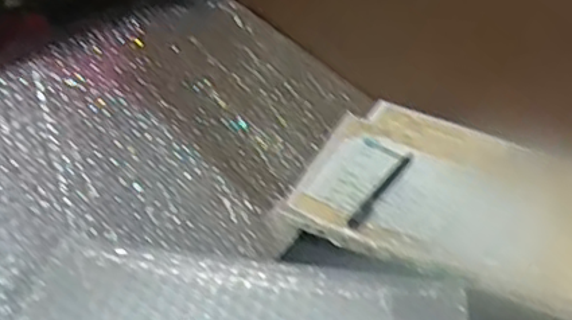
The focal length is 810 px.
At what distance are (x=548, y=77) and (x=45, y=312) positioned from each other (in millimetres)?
822

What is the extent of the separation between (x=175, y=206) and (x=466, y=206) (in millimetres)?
294

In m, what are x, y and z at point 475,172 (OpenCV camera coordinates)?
(0.200, 0.013, 0.860)

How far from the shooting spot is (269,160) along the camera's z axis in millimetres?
814

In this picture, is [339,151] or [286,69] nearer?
[339,151]

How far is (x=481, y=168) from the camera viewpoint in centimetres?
86.7

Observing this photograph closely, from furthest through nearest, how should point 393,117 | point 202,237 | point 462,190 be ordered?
point 393,117 > point 462,190 > point 202,237

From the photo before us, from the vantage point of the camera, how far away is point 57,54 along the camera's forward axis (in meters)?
0.766

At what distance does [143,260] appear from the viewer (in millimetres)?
622

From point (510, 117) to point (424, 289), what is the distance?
0.611 m

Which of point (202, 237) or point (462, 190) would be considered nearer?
point (202, 237)

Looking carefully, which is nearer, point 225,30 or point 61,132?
point 61,132

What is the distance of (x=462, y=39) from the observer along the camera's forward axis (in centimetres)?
112.7

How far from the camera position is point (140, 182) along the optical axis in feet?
2.337

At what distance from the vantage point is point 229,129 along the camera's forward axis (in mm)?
812

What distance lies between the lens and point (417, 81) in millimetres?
1157

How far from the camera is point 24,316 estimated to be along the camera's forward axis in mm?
563

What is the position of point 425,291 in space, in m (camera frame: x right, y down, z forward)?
(0.109, 0.102, 0.637)

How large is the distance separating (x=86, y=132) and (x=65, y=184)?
70mm

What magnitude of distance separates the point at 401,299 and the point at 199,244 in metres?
0.179

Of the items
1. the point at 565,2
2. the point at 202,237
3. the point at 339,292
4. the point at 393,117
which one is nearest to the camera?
the point at 339,292

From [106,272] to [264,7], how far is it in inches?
21.79

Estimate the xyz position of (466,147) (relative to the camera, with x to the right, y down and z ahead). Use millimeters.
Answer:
(197, -14, 890)
